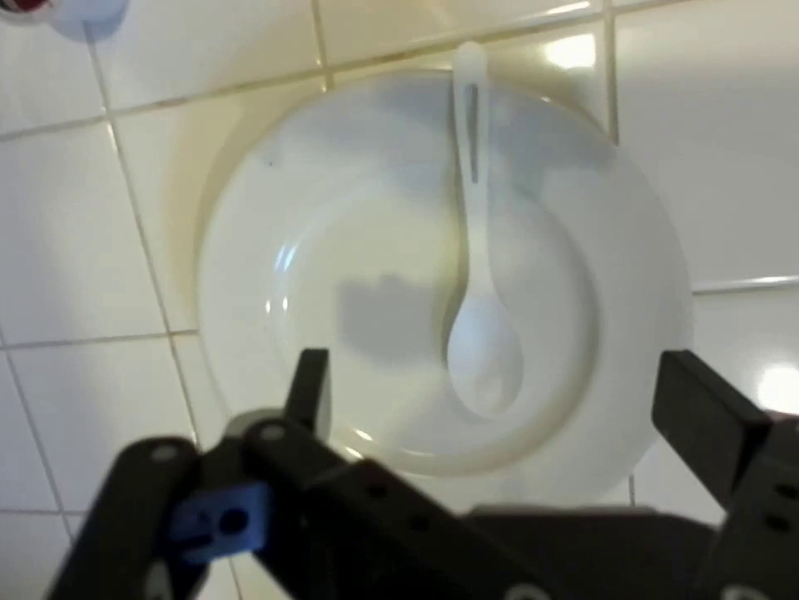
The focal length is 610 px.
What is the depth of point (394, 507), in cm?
8.7
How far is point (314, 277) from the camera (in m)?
0.282
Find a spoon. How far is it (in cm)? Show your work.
Position in the image: (483, 352)
Opposite edges: (485, 54), (485, 417)
Apparent size = 417 - 54 = 363 px
True size ≈ 15.6 cm
Depth = focal length · true size / apparent size = 610 · 15.6 / 363 = 26.2 cm
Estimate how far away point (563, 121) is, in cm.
22.8
